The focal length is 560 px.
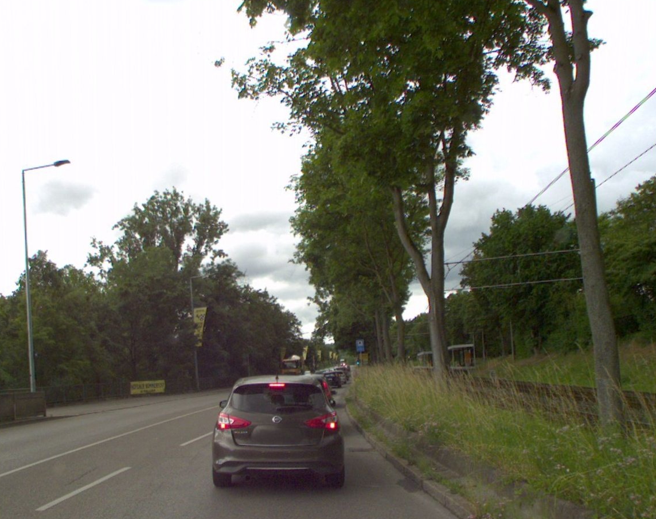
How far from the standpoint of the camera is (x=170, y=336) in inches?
1770

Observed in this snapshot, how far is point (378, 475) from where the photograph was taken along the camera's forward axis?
802 centimetres

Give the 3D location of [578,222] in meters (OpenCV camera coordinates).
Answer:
(2.80, -0.35, 7.29)

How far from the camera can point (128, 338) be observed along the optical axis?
45.3 m

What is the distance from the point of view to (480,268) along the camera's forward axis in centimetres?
5116

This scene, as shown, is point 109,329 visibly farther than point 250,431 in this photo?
Yes

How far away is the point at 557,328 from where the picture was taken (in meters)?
47.1

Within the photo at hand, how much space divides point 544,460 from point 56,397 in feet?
99.5

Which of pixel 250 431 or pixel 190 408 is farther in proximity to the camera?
pixel 190 408

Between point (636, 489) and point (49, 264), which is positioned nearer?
point (636, 489)

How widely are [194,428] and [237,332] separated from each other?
1840 inches

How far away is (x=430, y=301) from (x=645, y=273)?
22254 mm

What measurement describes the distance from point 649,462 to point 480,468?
2.19m

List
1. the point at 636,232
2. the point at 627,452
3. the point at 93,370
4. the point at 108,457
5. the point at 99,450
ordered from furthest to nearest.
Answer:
1. the point at 636,232
2. the point at 93,370
3. the point at 99,450
4. the point at 108,457
5. the point at 627,452

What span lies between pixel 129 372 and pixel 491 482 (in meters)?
43.1

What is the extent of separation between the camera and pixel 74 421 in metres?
17.7

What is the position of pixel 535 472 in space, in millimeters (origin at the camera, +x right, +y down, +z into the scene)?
(1897, 1974, 5333)

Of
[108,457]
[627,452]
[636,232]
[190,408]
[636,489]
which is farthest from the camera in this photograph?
[636,232]

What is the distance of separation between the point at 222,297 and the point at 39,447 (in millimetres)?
56911

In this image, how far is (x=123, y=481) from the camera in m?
7.28

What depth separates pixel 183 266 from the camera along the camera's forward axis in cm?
5520

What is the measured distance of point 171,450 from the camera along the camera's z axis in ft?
34.5

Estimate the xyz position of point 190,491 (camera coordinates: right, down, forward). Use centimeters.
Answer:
(-178, 290, 660)
